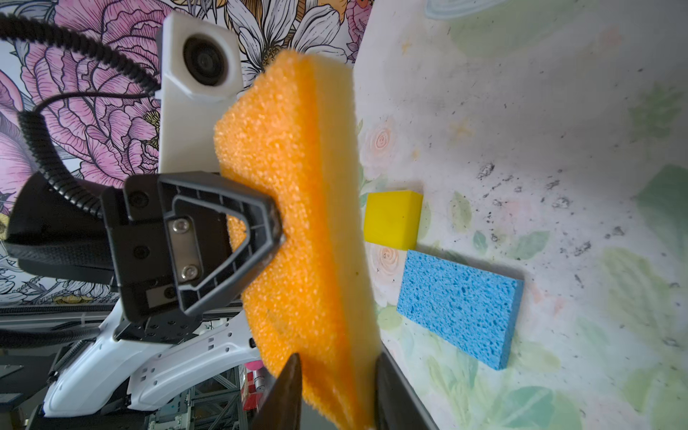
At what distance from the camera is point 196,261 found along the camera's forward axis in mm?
116

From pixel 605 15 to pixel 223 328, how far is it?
0.497 metres

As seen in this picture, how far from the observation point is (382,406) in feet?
0.228

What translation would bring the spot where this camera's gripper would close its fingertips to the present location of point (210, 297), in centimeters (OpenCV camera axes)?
(-5.3, -2.3, 0.8)

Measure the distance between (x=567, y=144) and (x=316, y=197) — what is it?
0.240 meters

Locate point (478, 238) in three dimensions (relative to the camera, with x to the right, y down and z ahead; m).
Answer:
(0.146, 0.011, 0.248)

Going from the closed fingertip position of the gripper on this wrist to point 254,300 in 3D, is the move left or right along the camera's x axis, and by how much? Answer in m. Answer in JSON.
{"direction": "left", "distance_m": 0.035}

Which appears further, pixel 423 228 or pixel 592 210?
pixel 423 228

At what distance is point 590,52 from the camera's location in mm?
190

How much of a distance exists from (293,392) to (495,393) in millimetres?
237

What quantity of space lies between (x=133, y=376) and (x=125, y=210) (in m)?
0.327

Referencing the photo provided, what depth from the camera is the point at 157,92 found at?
0.133 meters

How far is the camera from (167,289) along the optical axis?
12.9 centimetres

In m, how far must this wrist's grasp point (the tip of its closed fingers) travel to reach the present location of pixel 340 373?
0.023

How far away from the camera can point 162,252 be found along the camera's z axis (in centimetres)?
12.5

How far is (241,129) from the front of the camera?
83 mm

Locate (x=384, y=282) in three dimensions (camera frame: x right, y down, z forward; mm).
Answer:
(70, 75, 354)

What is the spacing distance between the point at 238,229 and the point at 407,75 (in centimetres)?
36.5

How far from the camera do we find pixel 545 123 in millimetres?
209

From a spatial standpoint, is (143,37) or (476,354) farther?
(143,37)

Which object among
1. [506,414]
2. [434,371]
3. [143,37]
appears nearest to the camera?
[506,414]

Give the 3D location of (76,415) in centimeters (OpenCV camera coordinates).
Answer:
(-30.8, 20.6, 28.1)

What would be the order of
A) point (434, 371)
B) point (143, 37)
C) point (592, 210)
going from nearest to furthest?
point (592, 210) → point (434, 371) → point (143, 37)

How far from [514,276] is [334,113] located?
0.234m

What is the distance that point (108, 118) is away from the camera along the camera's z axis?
1.366 ft

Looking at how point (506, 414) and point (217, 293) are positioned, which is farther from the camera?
point (506, 414)

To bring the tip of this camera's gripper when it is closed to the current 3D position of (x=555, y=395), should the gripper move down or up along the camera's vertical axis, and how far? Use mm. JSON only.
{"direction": "down", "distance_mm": 70}
